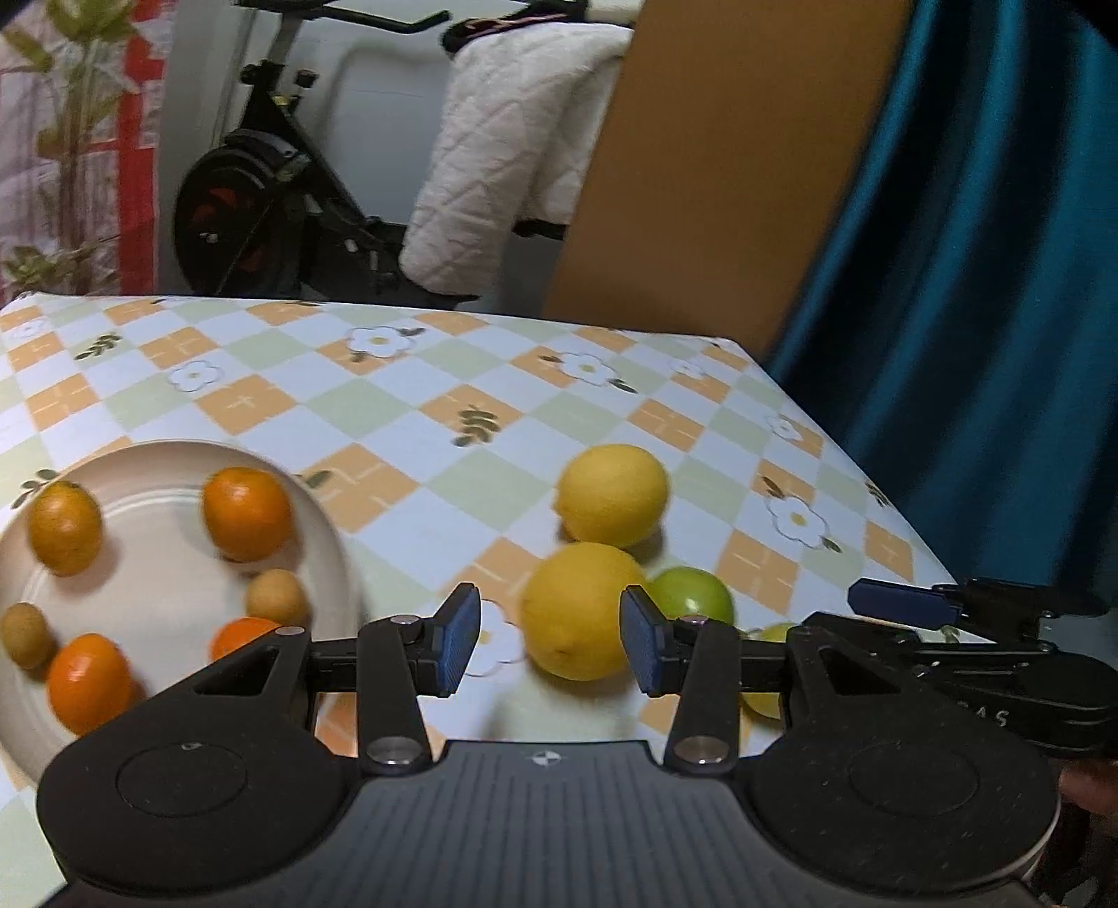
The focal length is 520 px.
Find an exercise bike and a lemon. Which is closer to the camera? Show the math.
Exercise bike: at (265, 218), depth ≈ 96.2 cm
Lemon: at (611, 496), depth ≈ 26.1 cm
Comparison: 26.1 < 96.2
Answer: lemon
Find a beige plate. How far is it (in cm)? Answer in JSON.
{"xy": [157, 591], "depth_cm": 18.7}
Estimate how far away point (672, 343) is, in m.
0.57
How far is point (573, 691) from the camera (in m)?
0.22
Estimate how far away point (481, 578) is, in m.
0.26
